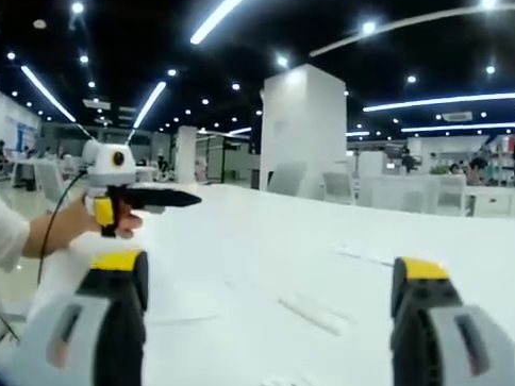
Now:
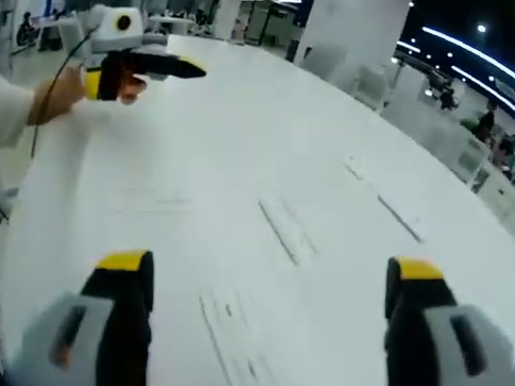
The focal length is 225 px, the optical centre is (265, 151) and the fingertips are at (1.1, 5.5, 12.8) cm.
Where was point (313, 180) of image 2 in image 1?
[319, 272]
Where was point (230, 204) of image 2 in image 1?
[253, 308]
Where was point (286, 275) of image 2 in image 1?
[332, 347]
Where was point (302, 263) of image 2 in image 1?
[342, 333]
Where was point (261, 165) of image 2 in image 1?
[268, 273]
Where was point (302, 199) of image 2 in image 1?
[314, 288]
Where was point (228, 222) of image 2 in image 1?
[258, 322]
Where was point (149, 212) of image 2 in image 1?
[177, 326]
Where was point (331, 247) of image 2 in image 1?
[360, 312]
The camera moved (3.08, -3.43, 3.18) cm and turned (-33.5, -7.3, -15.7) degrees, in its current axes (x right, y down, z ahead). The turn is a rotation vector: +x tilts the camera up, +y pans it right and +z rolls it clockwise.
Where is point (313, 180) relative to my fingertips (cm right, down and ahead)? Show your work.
In image 1: (319, 272)
Lens distortion: too large to triangulate
Depth by eye ≈ 37.0 cm
Right of the camera = (x − centre x) × depth / focal length = (313 − 265) × 37.0 / 225 = 7.9 cm
Down from the camera = (y − centre y) × depth / focal length = (180 − 151) × 37.0 / 225 = 4.8 cm
From the fingertips = (right, down, depth) − fingertips = (7.9, 4.8, 37.0) − (1.1, 5.5, 12.8) = (6.8, -0.7, 24.2) cm
Is that point where the fingertips would close? no
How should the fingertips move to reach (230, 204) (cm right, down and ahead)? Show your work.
In image 1: (253, 308)
Lens distortion: too large to triangulate
Depth by eye ≈ 27.2 cm
Right of the camera ≈ -4.4 cm
Down from the camera ≈ 6.6 cm
From the fingertips = (right, down, depth) − fingertips = (-4.4, 6.6, 27.2) − (1.1, 5.5, 12.8) = (-5.5, 1.1, 14.4) cm
Is that point where the fingertips would close? no
